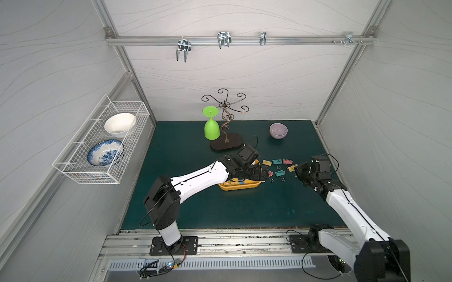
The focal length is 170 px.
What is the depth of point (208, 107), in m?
0.839
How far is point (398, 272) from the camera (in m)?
0.409
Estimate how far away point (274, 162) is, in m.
1.022
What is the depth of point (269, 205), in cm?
86.7
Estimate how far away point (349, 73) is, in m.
0.964
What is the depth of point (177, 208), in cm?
44.4
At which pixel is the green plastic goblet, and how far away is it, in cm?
(212, 131), 88.5 cm
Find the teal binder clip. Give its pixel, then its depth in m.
(278, 162), 0.999 m
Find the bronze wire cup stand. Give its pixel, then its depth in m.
(227, 140), 1.109 m
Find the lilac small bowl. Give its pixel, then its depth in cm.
(278, 131), 116.6 cm
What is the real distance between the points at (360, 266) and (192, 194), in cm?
47.1
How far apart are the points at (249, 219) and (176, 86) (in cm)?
84.2
